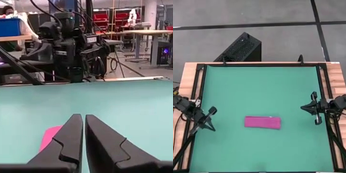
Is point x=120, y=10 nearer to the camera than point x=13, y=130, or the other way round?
point x=13, y=130
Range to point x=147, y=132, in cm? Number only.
48.9
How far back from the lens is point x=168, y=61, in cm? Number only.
465.0
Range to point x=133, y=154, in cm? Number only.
6.5
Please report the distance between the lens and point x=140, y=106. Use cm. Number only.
62.4
